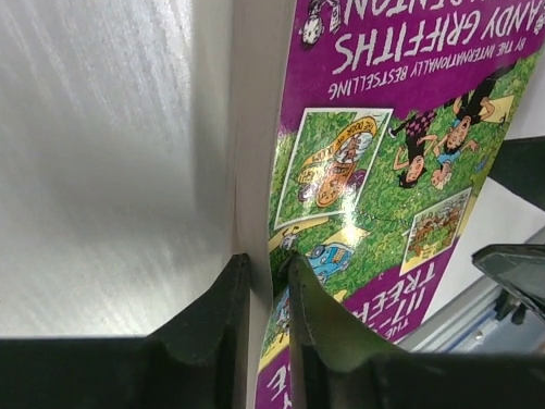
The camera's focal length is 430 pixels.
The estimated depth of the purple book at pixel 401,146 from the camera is 15 centimetres.
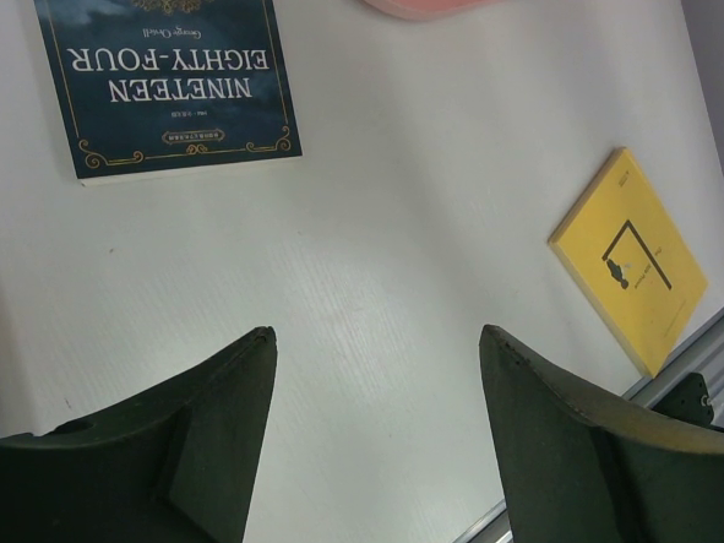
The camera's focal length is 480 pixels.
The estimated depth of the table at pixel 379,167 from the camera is 40 centimetres.
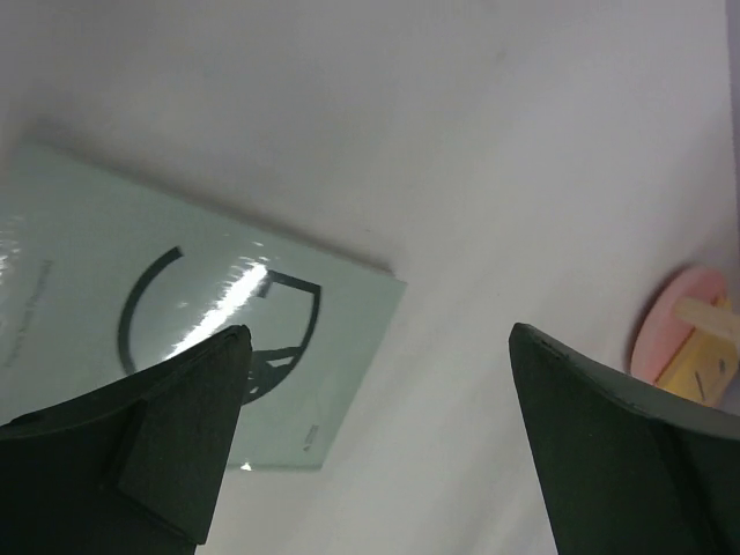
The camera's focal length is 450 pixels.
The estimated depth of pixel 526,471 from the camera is 53 centimetres.
